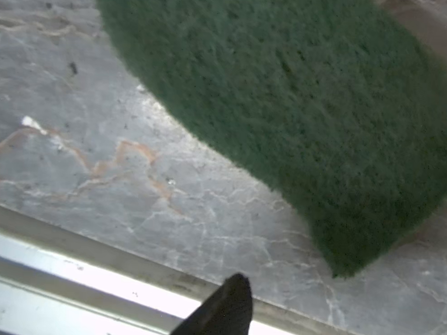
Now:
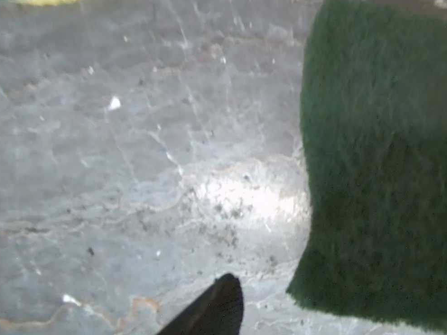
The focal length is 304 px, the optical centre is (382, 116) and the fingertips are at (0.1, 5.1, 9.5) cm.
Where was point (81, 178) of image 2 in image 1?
out of view
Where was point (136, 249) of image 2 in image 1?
[137, 80]
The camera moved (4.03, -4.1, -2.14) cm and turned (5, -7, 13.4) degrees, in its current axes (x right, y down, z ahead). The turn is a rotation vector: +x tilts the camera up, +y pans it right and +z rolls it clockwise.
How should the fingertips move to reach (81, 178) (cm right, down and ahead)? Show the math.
In image 1: out of view, so can't triangulate
Depth by eye: about 13.8 cm
Right of the camera = (x - centre x) * depth / focal length = (81 - 382) * 13.8 / 304 = -13.7 cm
Down from the camera = (y - centre y) * depth / focal length = (178 - 116) * 13.8 / 304 = 2.8 cm
From the fingertips = (right, down, depth) - fingertips = (-13.7, 2.8, 13.8) - (0.1, 5.1, 9.5) = (-13.8, -2.3, 4.3) cm
Between the fingers? no
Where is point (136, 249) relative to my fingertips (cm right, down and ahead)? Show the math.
In image 1: (137, 80)
Lens distortion: small, but non-square pixels can throw off triangulation
Depth by eye: about 14.1 cm
Right of the camera: about -11.4 cm
Down from the camera: about 5.8 cm
From the fingertips = (right, down, depth) - fingertips = (-11.4, 5.8, 14.1) - (0.1, 5.1, 9.5) = (-11.5, 0.7, 4.6) cm
Between the fingers? no
